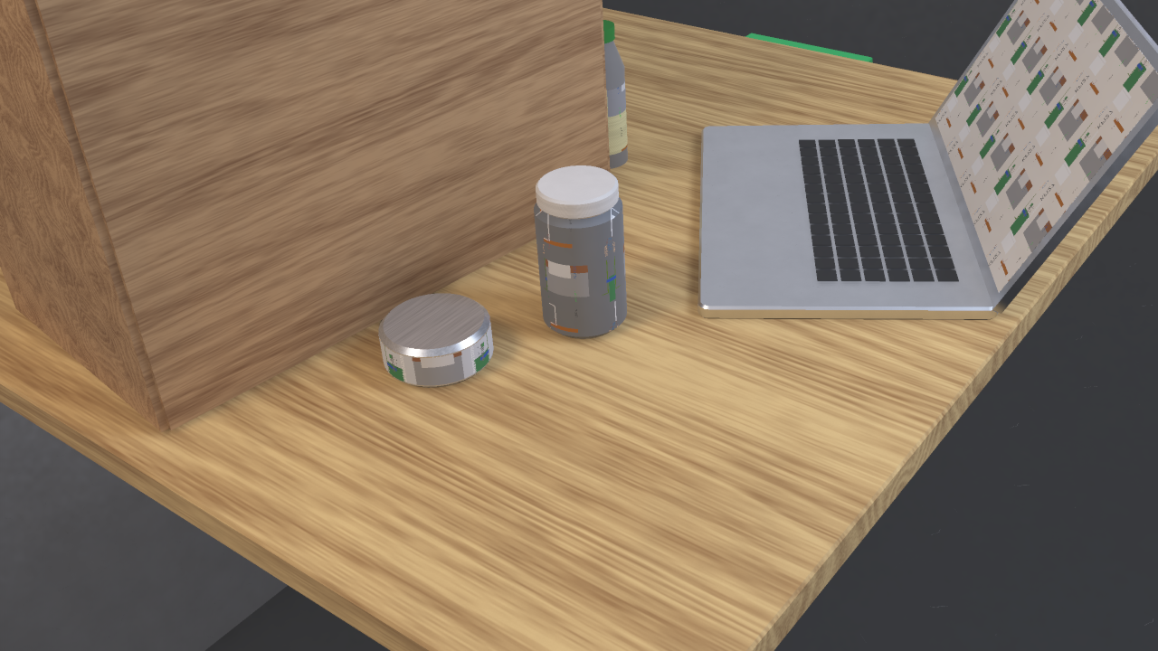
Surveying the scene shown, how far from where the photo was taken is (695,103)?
130.7cm

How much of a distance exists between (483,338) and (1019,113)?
498 millimetres

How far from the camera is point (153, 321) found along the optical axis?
32.60 inches

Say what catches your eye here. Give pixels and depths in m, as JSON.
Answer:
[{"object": "jar", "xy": [581, 251], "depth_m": 0.893}]

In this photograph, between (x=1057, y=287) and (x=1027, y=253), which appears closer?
(x=1027, y=253)

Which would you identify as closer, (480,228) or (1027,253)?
(1027,253)

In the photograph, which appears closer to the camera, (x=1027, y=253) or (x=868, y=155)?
(x=1027, y=253)

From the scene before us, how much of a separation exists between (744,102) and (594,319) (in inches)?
18.63

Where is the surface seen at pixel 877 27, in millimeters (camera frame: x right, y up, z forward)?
(981, 978, 3953)

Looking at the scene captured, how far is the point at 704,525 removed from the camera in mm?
762

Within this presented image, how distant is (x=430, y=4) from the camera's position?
35.31 inches

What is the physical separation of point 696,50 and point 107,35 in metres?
0.838

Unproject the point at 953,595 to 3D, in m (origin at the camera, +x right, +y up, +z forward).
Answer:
(0.590, -0.425, 1.894)

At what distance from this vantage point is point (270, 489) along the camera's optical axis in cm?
81.5

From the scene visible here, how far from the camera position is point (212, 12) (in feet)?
2.543

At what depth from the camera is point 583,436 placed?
0.843 meters

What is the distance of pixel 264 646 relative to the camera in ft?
6.193

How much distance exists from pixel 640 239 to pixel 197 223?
15.72 inches
